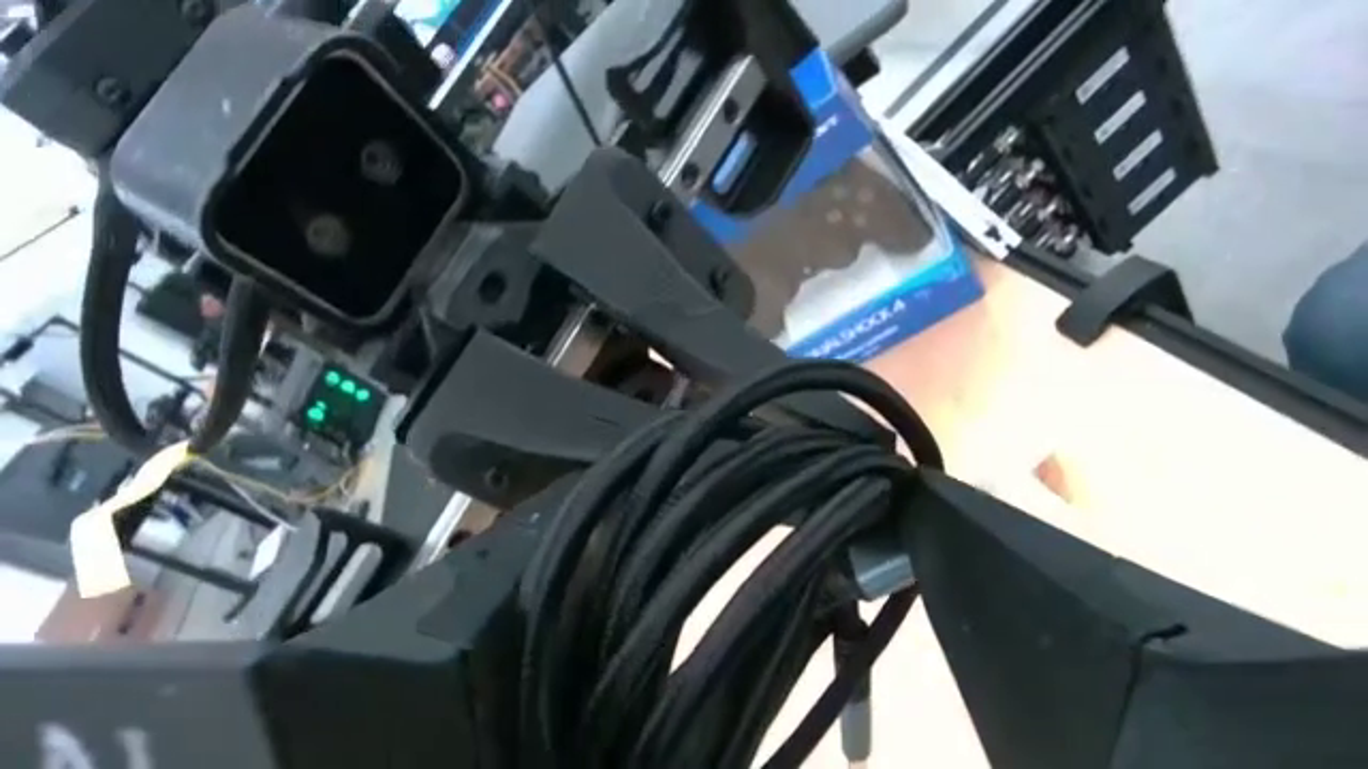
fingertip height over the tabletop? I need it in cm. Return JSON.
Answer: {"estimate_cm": 26.6}
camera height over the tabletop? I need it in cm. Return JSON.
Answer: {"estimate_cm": 34.1}
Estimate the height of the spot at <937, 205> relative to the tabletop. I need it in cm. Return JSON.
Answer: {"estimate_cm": 5.2}
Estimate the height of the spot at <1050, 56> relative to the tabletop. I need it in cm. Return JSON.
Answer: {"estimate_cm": 2.0}
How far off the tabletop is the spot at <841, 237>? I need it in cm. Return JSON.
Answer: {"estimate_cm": 9.1}
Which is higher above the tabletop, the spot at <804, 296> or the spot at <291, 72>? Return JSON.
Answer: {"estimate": "spot at <291, 72>"}
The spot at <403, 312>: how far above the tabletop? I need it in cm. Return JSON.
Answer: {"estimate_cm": 31.2}
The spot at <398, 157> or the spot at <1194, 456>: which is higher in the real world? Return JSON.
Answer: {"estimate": "spot at <398, 157>"}
